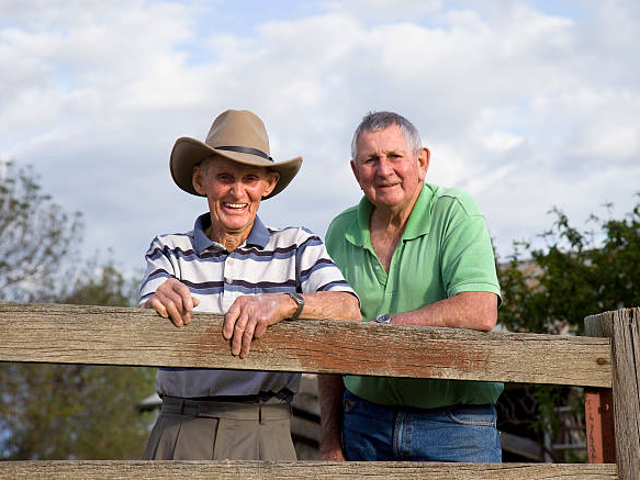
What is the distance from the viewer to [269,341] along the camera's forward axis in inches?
102

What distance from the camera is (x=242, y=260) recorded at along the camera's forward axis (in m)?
3.22

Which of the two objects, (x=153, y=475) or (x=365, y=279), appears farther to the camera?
(x=365, y=279)

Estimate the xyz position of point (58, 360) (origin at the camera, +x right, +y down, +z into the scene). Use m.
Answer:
(-0.76, 0.35, 2.42)

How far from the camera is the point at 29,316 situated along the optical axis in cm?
244

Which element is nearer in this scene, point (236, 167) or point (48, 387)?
point (236, 167)

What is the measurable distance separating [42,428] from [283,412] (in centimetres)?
2050

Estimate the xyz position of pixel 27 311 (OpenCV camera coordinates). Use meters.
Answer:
(-0.85, 0.21, 2.44)

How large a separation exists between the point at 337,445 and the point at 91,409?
70.1 ft

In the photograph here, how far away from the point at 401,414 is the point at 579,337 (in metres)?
0.95

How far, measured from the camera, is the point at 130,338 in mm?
2488

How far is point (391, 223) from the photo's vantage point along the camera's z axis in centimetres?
395

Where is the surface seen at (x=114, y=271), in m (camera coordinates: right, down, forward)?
(-6.68, 1.04, 27.17)

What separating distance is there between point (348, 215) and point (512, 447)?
770cm

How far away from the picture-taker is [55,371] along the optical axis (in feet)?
71.6

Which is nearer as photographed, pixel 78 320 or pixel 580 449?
pixel 78 320

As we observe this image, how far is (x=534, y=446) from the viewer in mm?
11095

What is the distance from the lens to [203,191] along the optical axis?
11.4 feet

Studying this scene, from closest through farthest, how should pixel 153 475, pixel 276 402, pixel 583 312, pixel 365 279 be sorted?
1. pixel 153 475
2. pixel 276 402
3. pixel 365 279
4. pixel 583 312

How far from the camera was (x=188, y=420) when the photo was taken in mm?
3084

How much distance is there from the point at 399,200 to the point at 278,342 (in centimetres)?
139

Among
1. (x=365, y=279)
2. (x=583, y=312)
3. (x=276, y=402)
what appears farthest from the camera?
(x=583, y=312)

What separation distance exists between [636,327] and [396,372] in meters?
0.94
